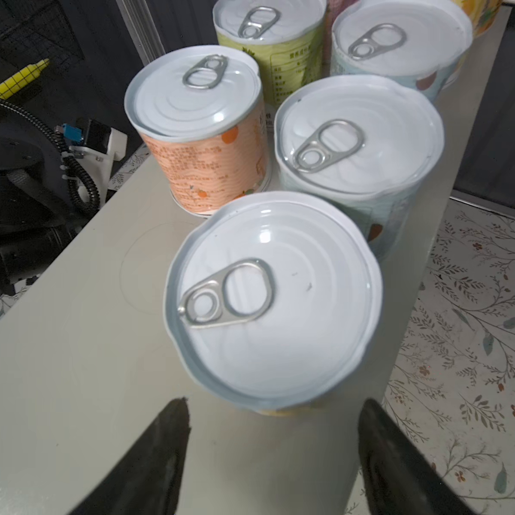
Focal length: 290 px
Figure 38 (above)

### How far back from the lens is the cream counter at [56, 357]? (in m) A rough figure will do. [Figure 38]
0.16 meters

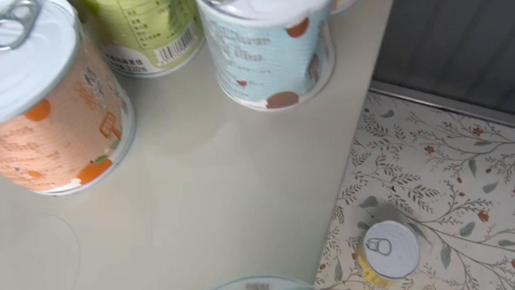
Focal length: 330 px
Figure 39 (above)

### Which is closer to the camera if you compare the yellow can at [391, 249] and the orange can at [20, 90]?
the orange can

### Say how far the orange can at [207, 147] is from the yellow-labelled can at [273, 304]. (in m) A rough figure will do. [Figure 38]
0.09 meters

